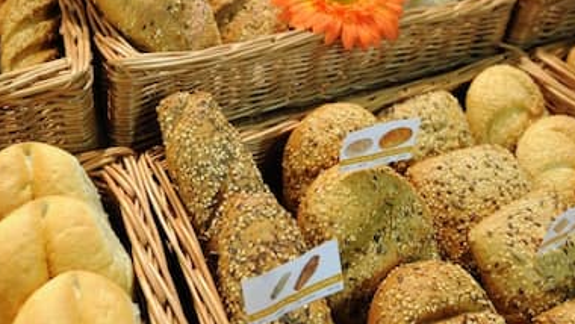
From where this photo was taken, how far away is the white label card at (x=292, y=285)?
49.5 cm
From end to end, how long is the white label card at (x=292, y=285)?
6.1 cm
